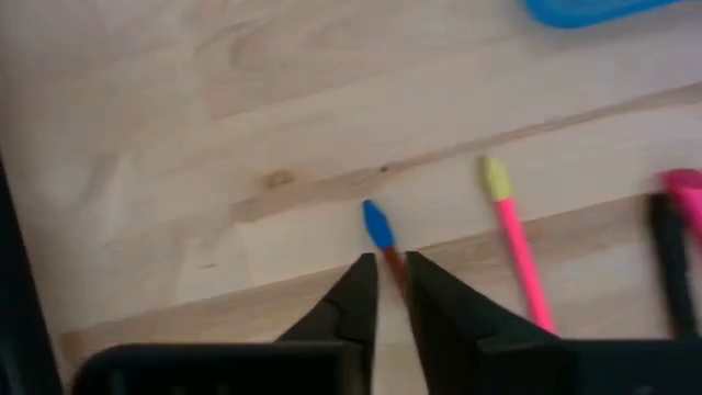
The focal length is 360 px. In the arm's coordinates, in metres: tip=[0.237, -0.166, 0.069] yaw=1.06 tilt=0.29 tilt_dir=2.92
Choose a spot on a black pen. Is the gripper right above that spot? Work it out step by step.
Black pen: at (669, 258)
Where the gripper would land: (386, 225)
Offset right in the picture ≈ 0.141 m
Offset up in the picture ≈ -0.015 m
Picture right, in the arm's axes = (cos(yaw), sin(yaw)) = (cos(1.06), sin(1.06)) = (0.489, 0.872)
Picture up, in the arm's axes = (-sin(yaw), cos(yaw)) = (-0.872, 0.489)
Move = offset right · picture right + offset up · picture up = 0.141 · (0.489, 0.872) + (-0.015) · (-0.872, 0.489) = (0.082, 0.116) m
Target = tip + move = (0.237, -0.166) + (0.082, 0.116) = (0.319, -0.050) m
Length of the move = √(0.082² + 0.116²) = 0.142 m
Lined up (within 0.02 m)? 0.142 ≥ 0.02, so no
